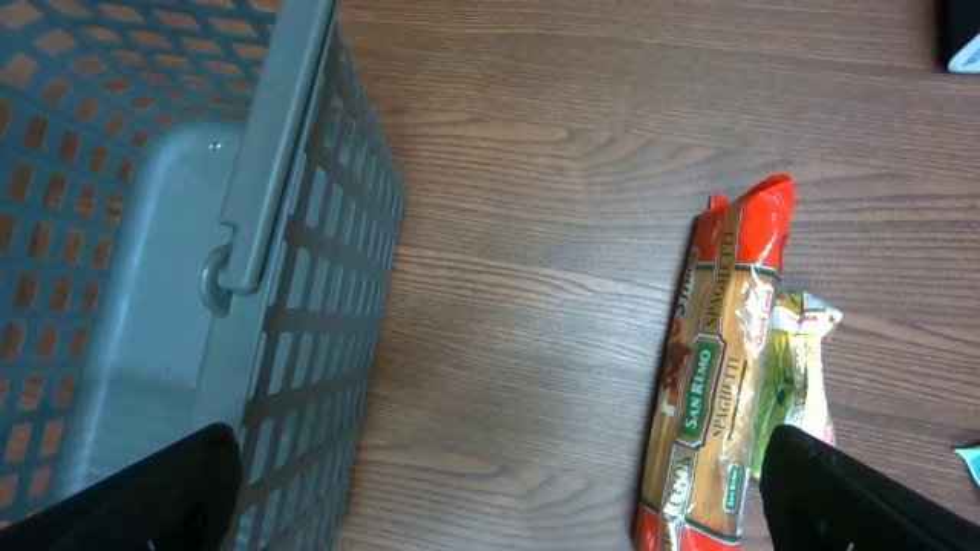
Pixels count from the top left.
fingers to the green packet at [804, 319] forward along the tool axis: 22.6 centimeters
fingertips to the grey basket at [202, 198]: 44.7 centimeters
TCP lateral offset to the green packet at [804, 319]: Right by 21.8 centimeters
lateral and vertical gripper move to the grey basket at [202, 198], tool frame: Left by 26.1 centimeters / down by 6.0 centimeters
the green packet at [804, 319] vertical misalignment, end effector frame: Down by 10.6 centimeters
